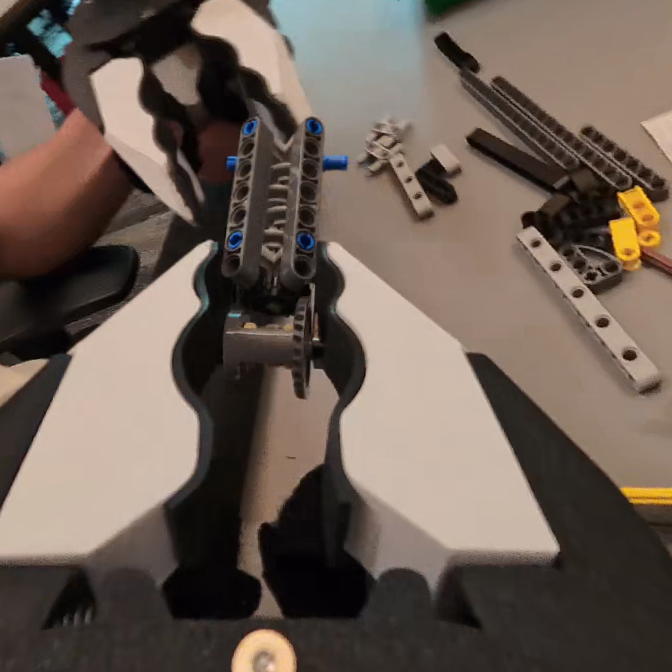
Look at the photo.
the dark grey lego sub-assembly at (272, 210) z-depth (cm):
15.0
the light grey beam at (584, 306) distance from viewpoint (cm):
21.7
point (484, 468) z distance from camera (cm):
7.8
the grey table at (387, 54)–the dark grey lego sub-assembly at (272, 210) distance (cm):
30.8
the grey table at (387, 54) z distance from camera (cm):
39.5
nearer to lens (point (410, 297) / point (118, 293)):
point (410, 297)
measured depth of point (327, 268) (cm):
12.5
